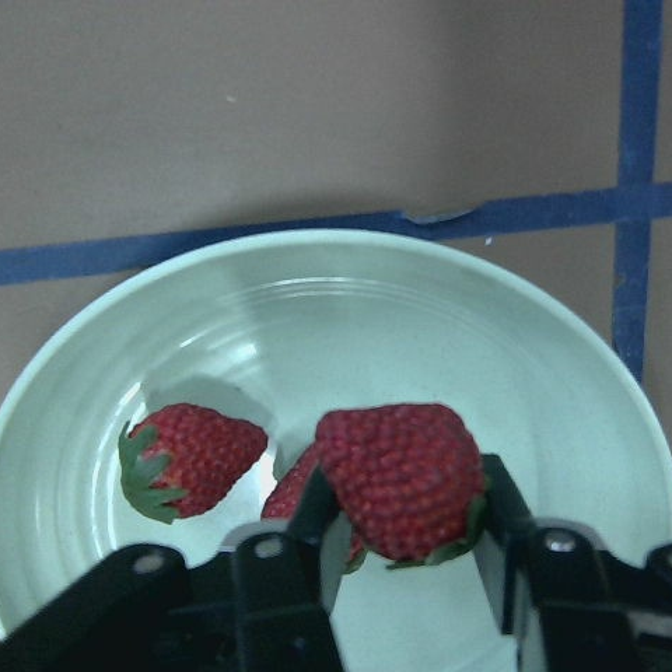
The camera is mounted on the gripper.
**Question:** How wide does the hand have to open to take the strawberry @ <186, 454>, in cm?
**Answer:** Maybe 3.8 centimetres.

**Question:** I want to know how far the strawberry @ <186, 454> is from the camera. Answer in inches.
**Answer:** It's about 6.5 inches away.

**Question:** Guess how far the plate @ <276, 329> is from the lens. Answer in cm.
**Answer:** 17.8 centimetres from the camera.

